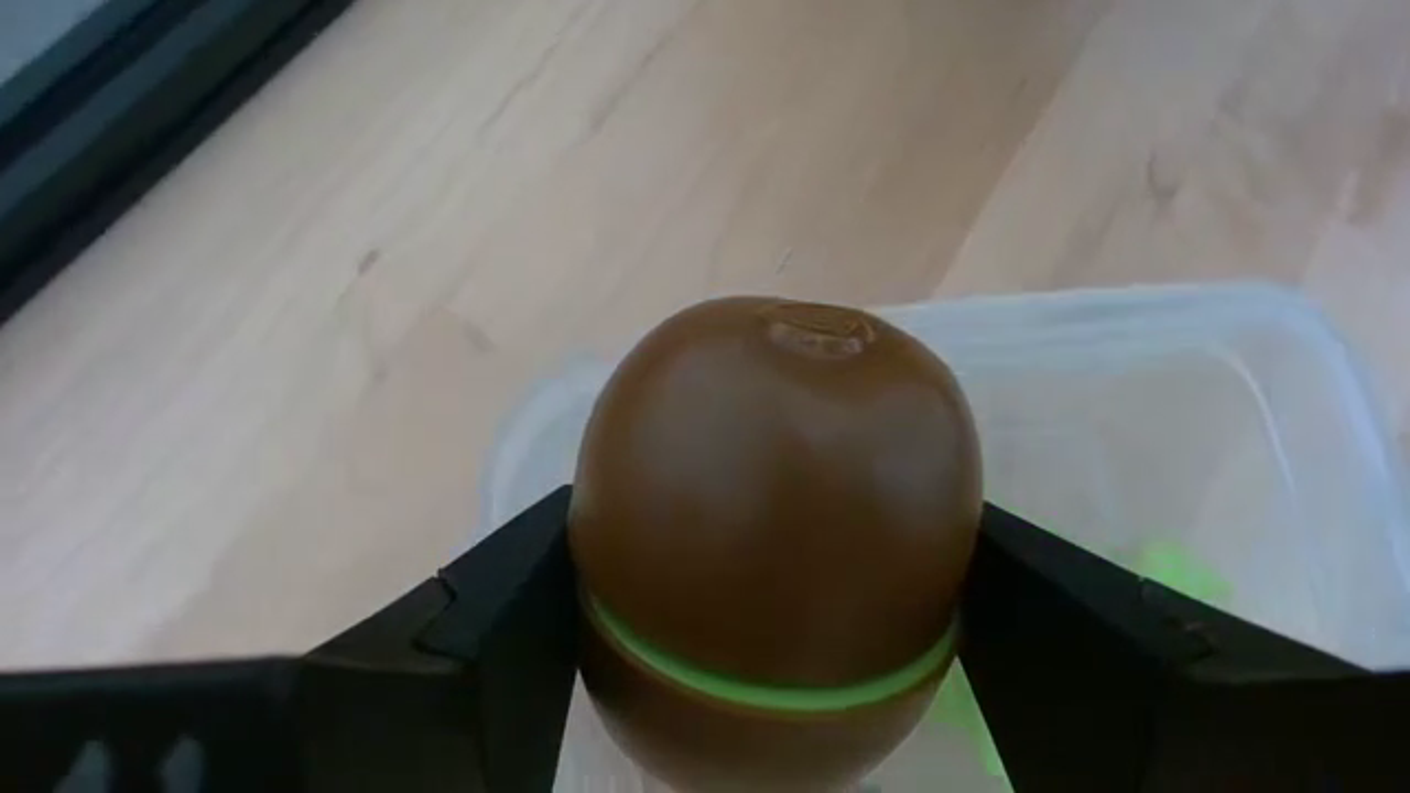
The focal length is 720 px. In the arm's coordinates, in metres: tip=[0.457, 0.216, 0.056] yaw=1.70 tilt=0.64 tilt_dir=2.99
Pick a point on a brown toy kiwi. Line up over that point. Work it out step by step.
Brown toy kiwi: at (776, 509)
Spot straight below the gripper: (776, 527)
Offset right in the picture ≈ -0.009 m
Offset up in the picture ≈ -0.002 m
Picture right, in the arm's axes = (cos(yaw), sin(yaw)) = (cos(1.70), sin(1.70)) = (-0.129, 0.992)
Picture up, in the arm's axes = (-sin(yaw), cos(yaw)) = (-0.992, -0.129)
Move = offset right × picture right + offset up × picture up = -0.009 × (-0.129, 0.992) + (-0.002) × (-0.992, -0.129) = (0.003, -0.009) m
Target = tip + move = (0.457, 0.216) + (0.003, -0.009) = (0.460, 0.207) m
Length of the move = √(0.003² + (-0.009)²) = 0.009 m
Lined up to begin with (within 0.02 m)? 0.009 < 0.02, so yes
